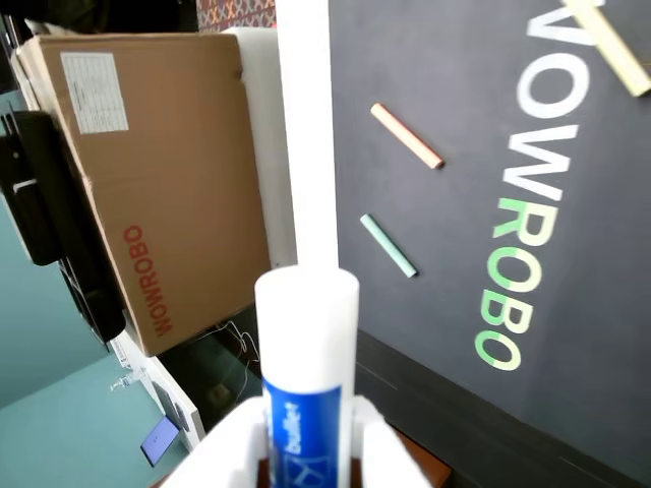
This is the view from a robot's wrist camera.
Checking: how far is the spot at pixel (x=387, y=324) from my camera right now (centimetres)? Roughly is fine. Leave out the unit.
41
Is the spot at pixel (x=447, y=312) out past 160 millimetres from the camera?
Yes.
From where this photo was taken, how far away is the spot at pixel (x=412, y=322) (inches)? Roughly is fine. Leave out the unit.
15
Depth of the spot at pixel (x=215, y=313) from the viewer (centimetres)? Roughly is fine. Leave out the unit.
56
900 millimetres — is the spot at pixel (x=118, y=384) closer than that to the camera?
No.
